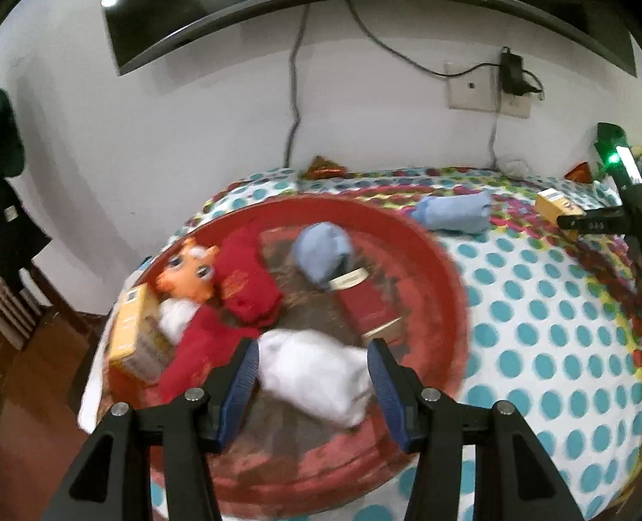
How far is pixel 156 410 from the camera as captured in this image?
64 millimetres

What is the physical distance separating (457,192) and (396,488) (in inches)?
14.86

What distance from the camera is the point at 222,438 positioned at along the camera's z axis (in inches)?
2.32

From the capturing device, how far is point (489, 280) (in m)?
0.223

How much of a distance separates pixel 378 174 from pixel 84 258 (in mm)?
1067

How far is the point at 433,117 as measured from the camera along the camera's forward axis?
36.6 cm

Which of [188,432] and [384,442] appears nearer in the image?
[188,432]

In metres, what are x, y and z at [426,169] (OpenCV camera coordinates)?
(0.185, -0.160, 0.418)

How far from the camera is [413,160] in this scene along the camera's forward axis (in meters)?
0.426

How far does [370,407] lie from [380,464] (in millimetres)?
56

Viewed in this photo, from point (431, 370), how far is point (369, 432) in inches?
2.47

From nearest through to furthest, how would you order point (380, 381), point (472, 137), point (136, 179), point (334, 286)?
point (380, 381) → point (334, 286) → point (472, 137) → point (136, 179)

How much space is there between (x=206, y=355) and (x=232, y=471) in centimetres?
8.7

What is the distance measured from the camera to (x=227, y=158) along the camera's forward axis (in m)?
0.461

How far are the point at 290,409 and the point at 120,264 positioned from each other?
0.868 m

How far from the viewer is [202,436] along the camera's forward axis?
0.188 ft

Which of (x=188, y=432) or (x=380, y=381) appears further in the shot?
(x=380, y=381)

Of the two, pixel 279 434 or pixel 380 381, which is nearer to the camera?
pixel 380 381

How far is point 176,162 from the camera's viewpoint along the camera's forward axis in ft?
1.542

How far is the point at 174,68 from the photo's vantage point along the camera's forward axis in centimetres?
33.4

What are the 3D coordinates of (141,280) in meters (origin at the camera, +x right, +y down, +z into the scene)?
(-0.204, 0.021, 0.250)

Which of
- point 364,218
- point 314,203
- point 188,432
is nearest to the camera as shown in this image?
point 188,432

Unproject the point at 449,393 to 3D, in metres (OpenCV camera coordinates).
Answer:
(0.072, 0.073, 0.120)
